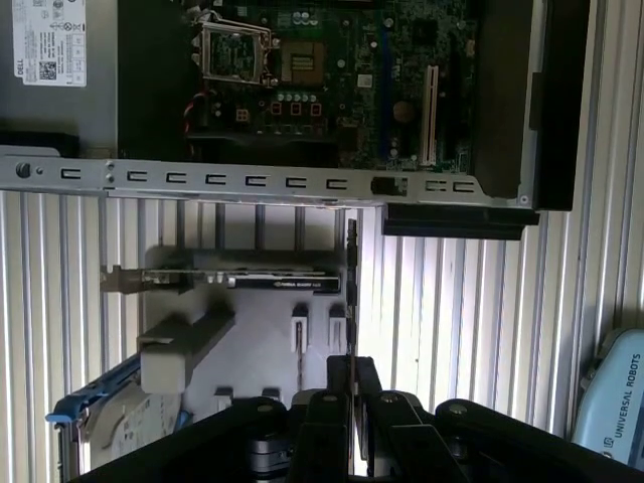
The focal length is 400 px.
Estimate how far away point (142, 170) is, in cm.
21.8
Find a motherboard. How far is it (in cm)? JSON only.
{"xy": [358, 85], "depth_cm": 36.4}
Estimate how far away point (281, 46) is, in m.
0.36
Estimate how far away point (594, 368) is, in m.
0.38
